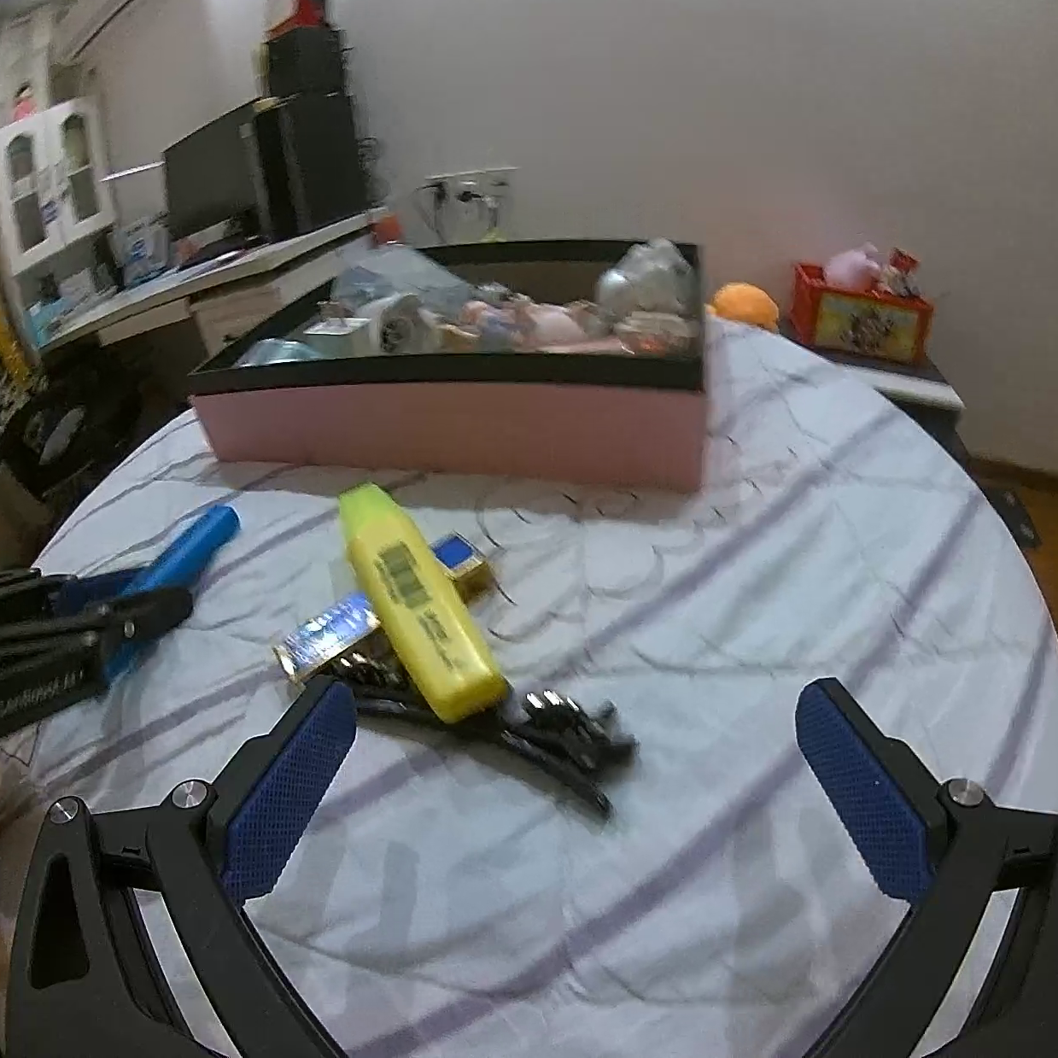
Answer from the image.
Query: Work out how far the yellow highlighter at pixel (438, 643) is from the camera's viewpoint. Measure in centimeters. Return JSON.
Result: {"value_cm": 13.4}
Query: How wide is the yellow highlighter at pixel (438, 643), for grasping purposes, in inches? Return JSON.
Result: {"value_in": 0.9}
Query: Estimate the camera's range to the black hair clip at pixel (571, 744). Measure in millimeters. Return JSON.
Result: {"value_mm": 126}
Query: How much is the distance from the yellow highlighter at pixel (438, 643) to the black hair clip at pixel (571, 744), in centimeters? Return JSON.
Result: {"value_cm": 4.3}
